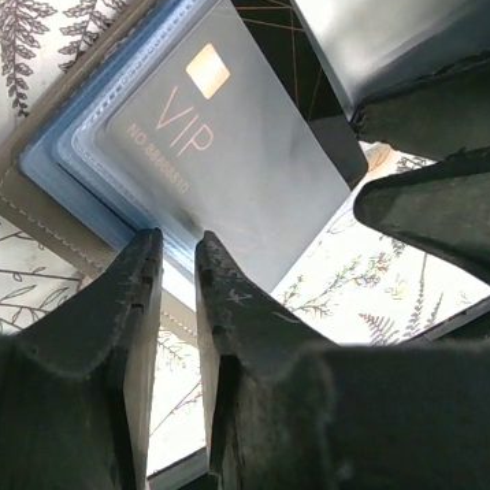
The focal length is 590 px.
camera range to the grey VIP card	14.2cm
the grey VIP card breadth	4.2cm
